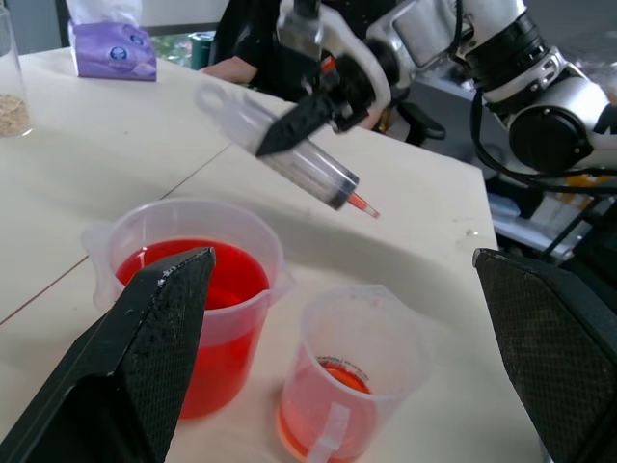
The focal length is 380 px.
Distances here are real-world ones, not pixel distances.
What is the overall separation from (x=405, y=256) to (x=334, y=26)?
0.236m

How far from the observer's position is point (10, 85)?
15.55 inches

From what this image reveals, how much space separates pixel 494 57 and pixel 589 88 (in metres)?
0.082

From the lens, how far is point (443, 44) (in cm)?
29.5

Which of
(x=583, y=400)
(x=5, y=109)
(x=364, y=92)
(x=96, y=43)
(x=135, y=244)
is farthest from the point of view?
(x=96, y=43)

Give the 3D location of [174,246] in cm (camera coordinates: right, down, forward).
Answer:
(-8.2, 0.8, 23.0)

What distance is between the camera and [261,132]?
279 mm

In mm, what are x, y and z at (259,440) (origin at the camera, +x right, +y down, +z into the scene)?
(-30, 123, 224)

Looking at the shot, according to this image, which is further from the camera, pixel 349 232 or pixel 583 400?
pixel 349 232

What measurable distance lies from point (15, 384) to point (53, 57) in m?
0.612

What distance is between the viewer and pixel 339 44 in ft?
0.916

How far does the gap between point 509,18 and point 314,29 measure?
154mm

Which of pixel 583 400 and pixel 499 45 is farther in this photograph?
pixel 499 45

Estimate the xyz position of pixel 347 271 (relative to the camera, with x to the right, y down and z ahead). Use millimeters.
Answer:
(36, 36, 363)

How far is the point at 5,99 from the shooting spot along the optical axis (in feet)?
1.302

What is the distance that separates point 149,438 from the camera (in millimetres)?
63

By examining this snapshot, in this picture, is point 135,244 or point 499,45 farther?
point 499,45

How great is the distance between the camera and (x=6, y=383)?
0.218m

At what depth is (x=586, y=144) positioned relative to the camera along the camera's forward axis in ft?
0.977

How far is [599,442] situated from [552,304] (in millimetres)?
23

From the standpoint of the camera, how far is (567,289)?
0.070 m

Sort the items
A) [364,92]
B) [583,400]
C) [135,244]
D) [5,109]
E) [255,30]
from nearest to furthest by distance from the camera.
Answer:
1. [583,400]
2. [135,244]
3. [364,92]
4. [5,109]
5. [255,30]

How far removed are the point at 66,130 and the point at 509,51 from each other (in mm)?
486
